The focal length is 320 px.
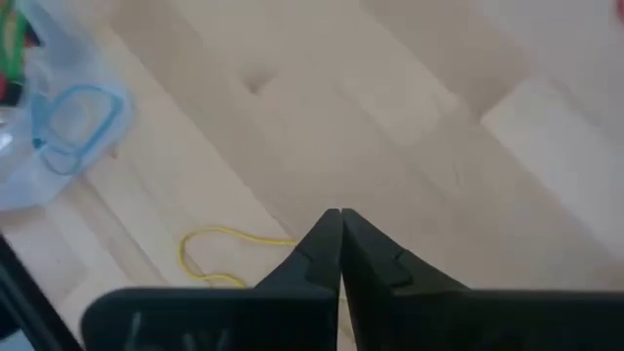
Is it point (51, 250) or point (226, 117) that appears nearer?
point (226, 117)

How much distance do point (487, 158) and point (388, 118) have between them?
0.065m

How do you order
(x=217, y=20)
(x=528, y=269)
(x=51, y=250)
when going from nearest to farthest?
1. (x=528, y=269)
2. (x=217, y=20)
3. (x=51, y=250)

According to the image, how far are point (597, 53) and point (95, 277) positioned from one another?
37.3cm

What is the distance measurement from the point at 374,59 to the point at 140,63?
174 millimetres

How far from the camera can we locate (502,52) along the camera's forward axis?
0.194m

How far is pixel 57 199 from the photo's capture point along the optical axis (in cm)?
25.0

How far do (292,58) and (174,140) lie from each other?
4.11 inches

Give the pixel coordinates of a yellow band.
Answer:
[216, 251]

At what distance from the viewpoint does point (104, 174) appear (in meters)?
0.242

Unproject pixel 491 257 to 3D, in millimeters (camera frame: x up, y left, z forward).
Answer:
(-51, -110, 193)

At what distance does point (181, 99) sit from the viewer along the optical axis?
9.10 inches

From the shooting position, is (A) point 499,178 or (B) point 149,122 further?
(B) point 149,122

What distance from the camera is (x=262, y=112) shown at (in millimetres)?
220

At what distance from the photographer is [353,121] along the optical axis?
0.687 ft

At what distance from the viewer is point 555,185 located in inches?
7.41

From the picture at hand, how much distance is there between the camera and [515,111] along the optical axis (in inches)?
7.58

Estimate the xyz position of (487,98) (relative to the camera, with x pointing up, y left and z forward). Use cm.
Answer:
(4.7, -10.8, 19.5)
